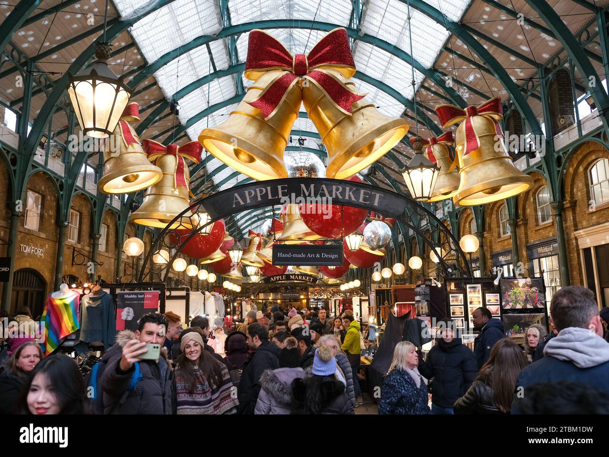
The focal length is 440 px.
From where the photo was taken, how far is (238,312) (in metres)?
25.5

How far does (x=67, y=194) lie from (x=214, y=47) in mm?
7346

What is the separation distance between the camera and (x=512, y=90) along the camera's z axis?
39.4 ft

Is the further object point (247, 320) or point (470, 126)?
point (247, 320)

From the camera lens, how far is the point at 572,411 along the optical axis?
1631mm

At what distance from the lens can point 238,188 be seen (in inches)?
239

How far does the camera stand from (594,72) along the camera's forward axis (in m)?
9.56

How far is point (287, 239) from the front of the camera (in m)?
6.13

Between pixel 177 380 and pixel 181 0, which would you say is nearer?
pixel 177 380

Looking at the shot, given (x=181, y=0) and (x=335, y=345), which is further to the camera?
(x=181, y=0)

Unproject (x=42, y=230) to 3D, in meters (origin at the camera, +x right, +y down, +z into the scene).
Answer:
(-8.37, 0.07, 14.10)

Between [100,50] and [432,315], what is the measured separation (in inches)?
291

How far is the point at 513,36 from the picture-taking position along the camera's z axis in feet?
39.0

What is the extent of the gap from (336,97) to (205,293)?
9.88m

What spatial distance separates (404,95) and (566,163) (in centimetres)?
709

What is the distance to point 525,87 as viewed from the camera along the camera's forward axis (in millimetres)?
13217

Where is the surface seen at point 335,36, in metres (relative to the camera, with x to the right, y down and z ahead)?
(0.20, -1.27, 2.92)

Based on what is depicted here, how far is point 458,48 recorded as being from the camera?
13.4m

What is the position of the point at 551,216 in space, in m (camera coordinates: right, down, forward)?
(7.44, -0.35, 13.25)

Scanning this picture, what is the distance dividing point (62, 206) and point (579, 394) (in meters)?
16.0

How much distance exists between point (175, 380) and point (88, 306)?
312 cm

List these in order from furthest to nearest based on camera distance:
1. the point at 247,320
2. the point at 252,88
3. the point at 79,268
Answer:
the point at 79,268 → the point at 247,320 → the point at 252,88

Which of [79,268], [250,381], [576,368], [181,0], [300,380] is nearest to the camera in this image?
[576,368]
